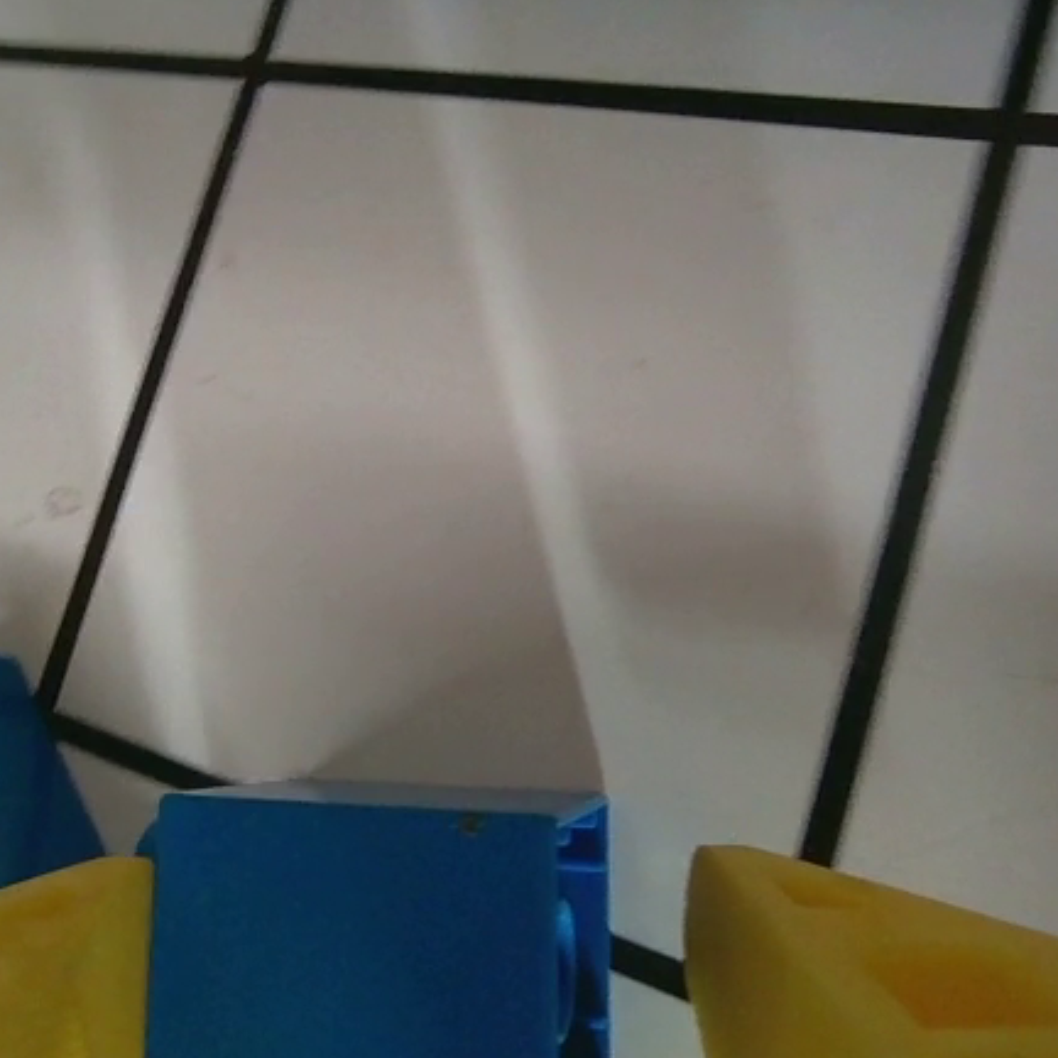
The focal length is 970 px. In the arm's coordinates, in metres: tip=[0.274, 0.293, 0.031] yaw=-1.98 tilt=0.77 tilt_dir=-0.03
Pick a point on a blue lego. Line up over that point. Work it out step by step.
Blue lego: pixel (380, 956)
Going straight down, the gripper lands at: (419, 906)
Error right in the image ≈ 0.000 m
Error up in the image ≈ -0.003 m
Image right, in the arm's axes = (cos(yaw), sin(yaw)) = (cos(-1.98), sin(-1.98)) = (-0.398, -0.917)
Image up, in the arm's axes = (-sin(yaw), cos(yaw)) = (0.917, -0.398)
Move = error right × image right + error up × image up = 0.000 × (-0.398, -0.917) + (-0.003) × (0.917, -0.398) = (-0.003, 0.001) m
Target = tip + move = (0.274, 0.293) + (-0.003, 0.001) = (0.271, 0.294) m
Distance to move = √((-0.003)² + 0.001²) = 0.003 m
Already lined up (within 0.02 m)? 0.003 < 0.02, so yes
